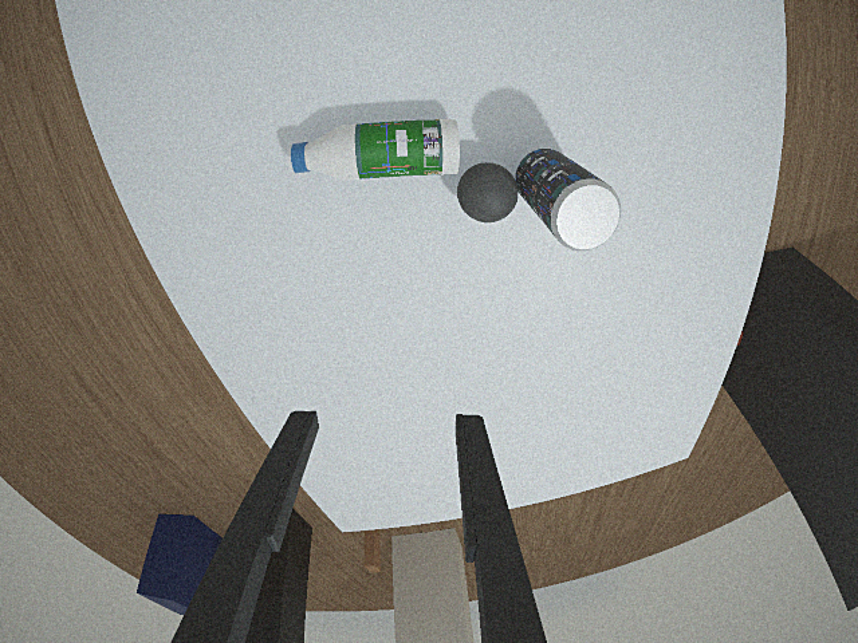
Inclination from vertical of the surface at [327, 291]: 90 deg
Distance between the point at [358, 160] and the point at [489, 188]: 0.122 metres
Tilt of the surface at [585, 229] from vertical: 90 deg
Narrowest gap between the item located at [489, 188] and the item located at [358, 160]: 0.007 metres
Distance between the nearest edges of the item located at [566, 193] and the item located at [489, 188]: 0.005 metres
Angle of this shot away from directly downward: 36 deg
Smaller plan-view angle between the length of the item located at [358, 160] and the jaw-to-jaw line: 2 deg
